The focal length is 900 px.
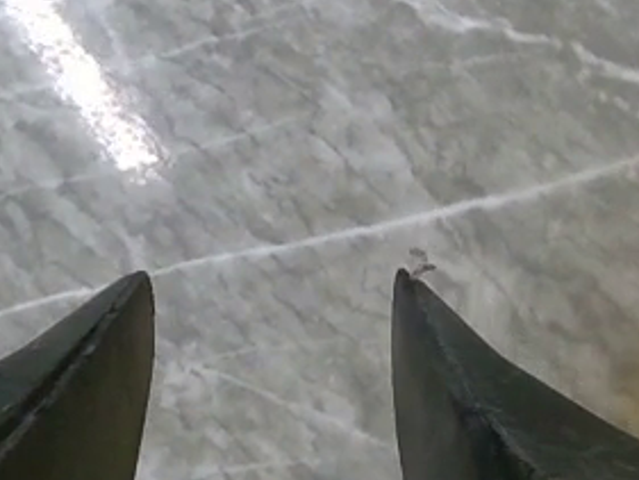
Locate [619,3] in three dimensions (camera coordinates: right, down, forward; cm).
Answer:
(9.6, -7.6, 28.4)

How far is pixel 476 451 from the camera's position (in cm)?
8.1

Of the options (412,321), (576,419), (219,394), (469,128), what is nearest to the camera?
(576,419)

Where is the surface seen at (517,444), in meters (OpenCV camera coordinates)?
(0.018, 0.018, 0.081)

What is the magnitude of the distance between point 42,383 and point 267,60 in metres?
0.221

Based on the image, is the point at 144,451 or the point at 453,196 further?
the point at 144,451

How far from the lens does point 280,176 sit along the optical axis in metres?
0.308

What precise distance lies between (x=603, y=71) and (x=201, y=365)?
169 millimetres

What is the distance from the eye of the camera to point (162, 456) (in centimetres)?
32.7

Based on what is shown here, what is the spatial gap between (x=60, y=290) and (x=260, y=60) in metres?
0.111

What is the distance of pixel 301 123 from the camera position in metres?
0.305

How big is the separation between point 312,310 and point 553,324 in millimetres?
81

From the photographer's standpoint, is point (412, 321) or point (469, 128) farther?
point (469, 128)

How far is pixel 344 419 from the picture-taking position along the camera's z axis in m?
0.315

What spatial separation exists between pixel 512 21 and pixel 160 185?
13.2cm

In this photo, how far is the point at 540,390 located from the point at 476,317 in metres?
0.210

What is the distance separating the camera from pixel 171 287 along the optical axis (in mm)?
319

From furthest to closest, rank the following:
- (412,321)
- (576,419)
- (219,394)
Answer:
(219,394) > (412,321) > (576,419)

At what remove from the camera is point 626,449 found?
8.2 centimetres

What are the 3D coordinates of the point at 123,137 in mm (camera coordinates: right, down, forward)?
(-69, -36, 315)

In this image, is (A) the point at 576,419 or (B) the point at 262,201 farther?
(B) the point at 262,201

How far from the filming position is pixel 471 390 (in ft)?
0.316

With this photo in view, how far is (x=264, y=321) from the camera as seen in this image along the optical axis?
315 millimetres
